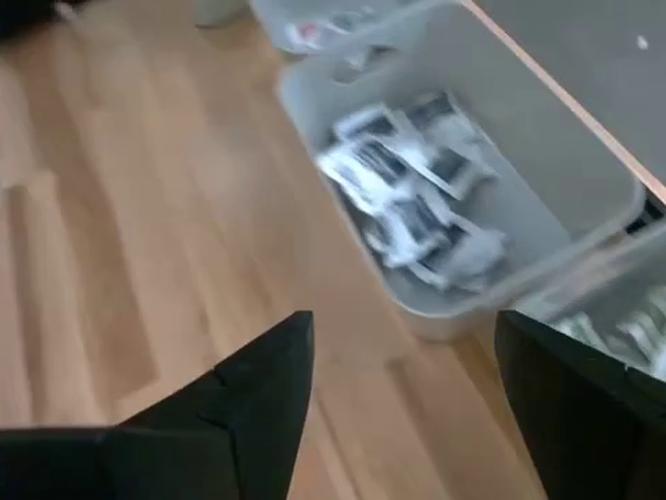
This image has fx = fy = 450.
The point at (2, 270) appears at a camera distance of 373 millimeters.
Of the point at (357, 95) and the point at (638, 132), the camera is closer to the point at (357, 95).
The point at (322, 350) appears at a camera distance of 290 millimeters.
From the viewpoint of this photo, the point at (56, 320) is 342 millimeters away.
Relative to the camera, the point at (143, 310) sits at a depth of 331 millimeters.
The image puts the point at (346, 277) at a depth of 309 millimeters.
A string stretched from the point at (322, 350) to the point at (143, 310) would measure 136 millimeters.
